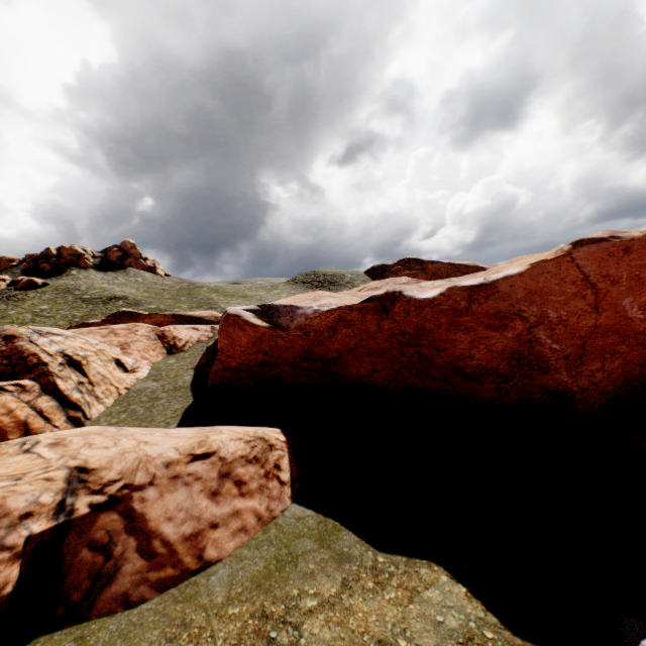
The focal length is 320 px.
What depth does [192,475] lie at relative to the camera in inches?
456

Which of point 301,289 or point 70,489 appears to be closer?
point 70,489

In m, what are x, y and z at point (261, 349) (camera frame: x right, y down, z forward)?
(-3.98, 1.74, 21.03)

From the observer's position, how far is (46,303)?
47312mm

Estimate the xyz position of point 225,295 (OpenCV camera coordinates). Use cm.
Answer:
(-1704, -486, 5650)

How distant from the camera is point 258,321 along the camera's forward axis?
67.2ft

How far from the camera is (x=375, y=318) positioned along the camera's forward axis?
1786 centimetres

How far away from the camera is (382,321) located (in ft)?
58.1

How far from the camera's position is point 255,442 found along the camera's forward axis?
13.4 meters

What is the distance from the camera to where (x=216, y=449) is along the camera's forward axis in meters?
12.6

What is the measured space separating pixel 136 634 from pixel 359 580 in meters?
5.98

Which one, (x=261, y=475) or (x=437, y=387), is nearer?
(x=261, y=475)

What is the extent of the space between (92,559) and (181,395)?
13.1 m

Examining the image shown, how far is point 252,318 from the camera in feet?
68.2

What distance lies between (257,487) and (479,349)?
11862 millimetres

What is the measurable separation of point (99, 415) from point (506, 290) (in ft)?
77.8

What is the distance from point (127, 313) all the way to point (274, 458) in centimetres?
3144

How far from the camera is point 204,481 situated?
11.6m

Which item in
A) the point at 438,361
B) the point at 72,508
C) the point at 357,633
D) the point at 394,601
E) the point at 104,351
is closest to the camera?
the point at 357,633

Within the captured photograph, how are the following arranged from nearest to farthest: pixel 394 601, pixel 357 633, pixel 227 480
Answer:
pixel 357 633, pixel 394 601, pixel 227 480

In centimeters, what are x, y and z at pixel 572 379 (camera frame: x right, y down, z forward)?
(1200, 269, 1552)

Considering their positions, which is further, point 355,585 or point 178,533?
point 178,533

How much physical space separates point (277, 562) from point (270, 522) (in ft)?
5.24
